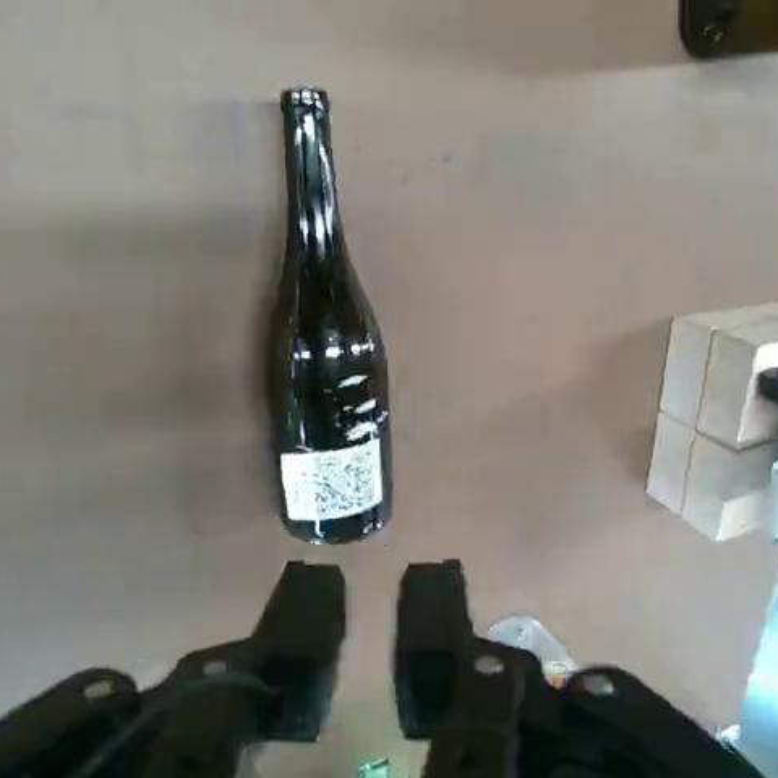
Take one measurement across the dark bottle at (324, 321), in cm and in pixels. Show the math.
Actual span: about 29.2 cm
Edges: (315, 89), (334, 544)
Span in the image = sqrt((334 - 315)^2 + (544 - 89)^2) = 455 px
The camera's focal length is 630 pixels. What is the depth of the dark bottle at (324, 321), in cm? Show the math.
Depth = focal length * actual span / span in the image = 630 * 29.2 / 455 = 40.4 cm
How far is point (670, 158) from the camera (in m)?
0.535
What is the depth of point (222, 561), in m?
0.504
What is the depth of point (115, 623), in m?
0.487
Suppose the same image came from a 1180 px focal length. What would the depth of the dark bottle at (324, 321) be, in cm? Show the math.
Depth = focal length * actual span / span in the image = 1180 * 29.2 / 455 = 75.7 cm
